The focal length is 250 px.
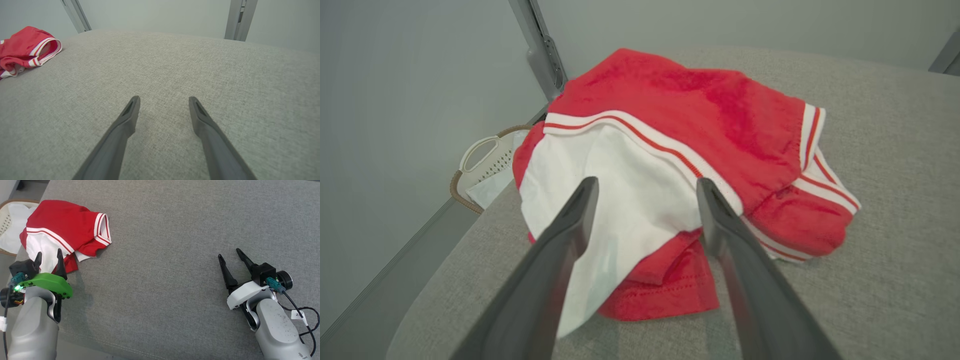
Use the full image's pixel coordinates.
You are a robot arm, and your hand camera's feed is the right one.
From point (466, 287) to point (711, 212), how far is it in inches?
6.99

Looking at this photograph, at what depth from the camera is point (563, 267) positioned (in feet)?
0.235

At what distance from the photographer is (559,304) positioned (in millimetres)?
71

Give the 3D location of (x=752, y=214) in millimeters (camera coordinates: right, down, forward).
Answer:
(59, 22, 126)

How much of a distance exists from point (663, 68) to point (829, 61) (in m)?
0.224

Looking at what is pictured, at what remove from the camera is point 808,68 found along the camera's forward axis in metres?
0.264

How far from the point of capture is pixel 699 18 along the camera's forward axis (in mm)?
560

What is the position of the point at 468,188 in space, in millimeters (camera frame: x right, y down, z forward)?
(-390, 37, 550)

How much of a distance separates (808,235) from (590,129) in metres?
0.139

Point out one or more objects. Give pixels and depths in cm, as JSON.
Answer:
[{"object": "garment", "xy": [719, 125], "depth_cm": 15.9}, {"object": "basket", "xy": [480, 160], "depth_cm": 58.8}]

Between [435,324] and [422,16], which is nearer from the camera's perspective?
[435,324]

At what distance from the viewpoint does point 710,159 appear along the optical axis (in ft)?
0.426

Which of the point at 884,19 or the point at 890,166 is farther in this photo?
the point at 884,19

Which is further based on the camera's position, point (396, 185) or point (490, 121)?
point (490, 121)

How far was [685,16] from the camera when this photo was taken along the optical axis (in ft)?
1.863

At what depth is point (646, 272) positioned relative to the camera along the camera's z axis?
0.413 ft

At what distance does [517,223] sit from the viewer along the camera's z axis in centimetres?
18.9

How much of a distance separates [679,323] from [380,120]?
1.917ft
